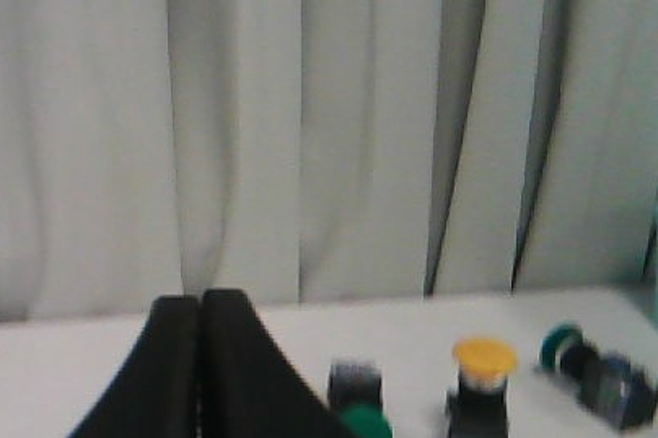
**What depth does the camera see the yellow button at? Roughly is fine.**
approximately 50 centimeters

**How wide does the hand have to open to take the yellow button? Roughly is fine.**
approximately 4 centimeters

